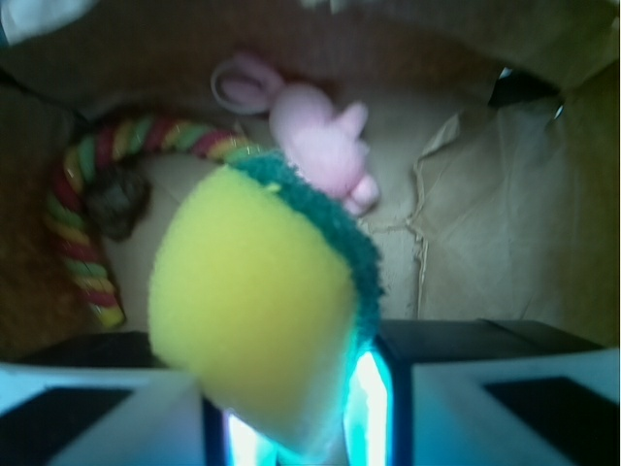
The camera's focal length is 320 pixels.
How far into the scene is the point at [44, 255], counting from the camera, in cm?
The depth is 16 centimetres.

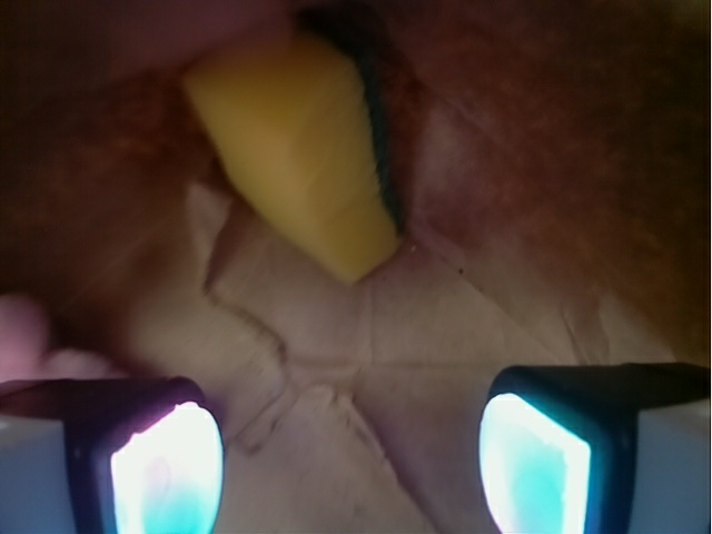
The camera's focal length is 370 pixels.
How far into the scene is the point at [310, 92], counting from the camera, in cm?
The depth is 7 centimetres.

